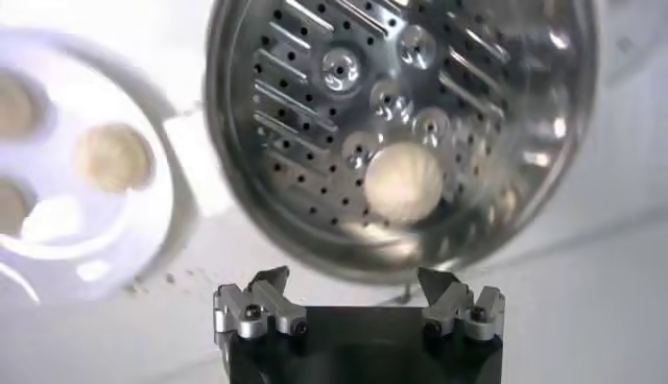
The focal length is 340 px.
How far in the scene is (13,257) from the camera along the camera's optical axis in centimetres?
43.7

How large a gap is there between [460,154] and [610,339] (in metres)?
0.513

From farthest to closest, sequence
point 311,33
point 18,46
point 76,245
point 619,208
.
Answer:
1. point 619,208
2. point 76,245
3. point 18,46
4. point 311,33

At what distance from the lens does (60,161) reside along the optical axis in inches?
16.39

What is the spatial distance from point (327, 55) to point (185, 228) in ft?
1.027

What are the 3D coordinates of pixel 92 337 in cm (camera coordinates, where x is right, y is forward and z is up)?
(-35.7, 49.2, -20.9)

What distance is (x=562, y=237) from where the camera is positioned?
59.5cm

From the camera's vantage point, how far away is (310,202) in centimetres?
33.8

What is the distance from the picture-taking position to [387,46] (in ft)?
1.016

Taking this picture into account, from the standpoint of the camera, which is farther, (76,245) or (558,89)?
(76,245)

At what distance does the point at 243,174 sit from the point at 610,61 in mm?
579

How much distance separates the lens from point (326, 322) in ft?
0.503

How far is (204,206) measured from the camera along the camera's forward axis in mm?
468

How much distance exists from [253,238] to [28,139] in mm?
292

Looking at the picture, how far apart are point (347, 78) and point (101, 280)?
0.429 meters

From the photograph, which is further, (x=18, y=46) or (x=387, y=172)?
(x=18, y=46)

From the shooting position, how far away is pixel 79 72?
15.42 inches

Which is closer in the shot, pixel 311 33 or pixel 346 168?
pixel 311 33

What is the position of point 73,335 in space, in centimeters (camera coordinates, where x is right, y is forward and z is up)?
(-37.9, 48.6, -20.4)

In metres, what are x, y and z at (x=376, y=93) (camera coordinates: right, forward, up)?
(0.036, 0.320, 0.094)

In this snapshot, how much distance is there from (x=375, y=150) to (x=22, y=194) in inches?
17.22

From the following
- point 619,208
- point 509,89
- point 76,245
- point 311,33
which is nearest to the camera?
point 311,33

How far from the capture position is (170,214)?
0.443m
